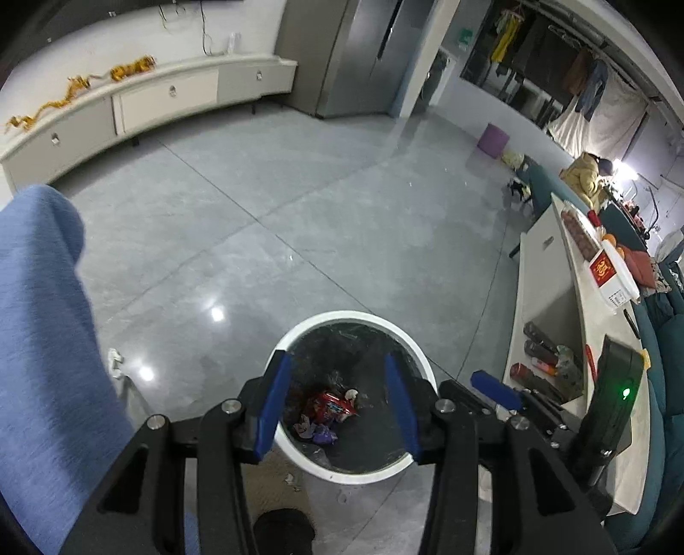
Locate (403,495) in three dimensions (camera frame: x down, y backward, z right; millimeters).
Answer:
(482, -454, 153)

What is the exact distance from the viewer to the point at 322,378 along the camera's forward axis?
0.50 metres

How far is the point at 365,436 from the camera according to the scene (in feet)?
1.40

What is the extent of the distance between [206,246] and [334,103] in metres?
1.39

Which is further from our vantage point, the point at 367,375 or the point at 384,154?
the point at 384,154

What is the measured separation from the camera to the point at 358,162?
1.26 m

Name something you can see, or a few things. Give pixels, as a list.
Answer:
- blue sleeve (39, 325)

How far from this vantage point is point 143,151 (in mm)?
930

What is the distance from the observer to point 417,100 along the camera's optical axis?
2.26 m

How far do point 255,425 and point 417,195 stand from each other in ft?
4.33

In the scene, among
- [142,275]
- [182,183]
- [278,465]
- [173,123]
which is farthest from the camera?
[173,123]

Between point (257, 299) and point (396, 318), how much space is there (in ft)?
1.28

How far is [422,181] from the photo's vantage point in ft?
4.40

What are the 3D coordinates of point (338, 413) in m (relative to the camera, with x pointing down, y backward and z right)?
(0.241, -0.463, 0.001)

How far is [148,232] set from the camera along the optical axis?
685 mm

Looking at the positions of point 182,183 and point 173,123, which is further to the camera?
point 173,123

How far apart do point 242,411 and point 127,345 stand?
639 millimetres

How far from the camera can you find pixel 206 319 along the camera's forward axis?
59.2cm
